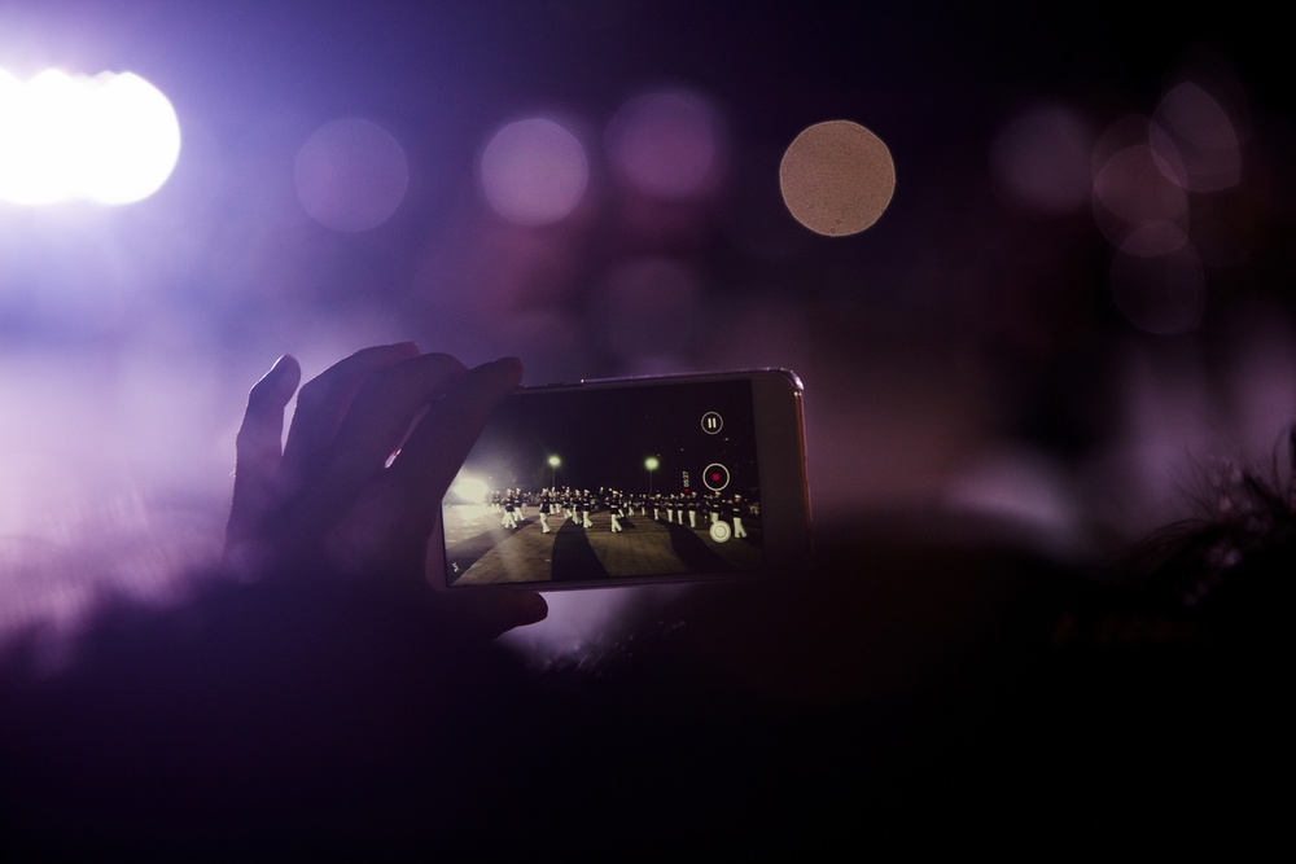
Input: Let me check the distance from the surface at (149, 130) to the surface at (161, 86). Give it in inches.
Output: 0.9in
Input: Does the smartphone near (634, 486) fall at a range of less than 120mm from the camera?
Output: nope
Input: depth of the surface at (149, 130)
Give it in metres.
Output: 0.436m
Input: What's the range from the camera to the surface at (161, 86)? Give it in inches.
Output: 17.0in
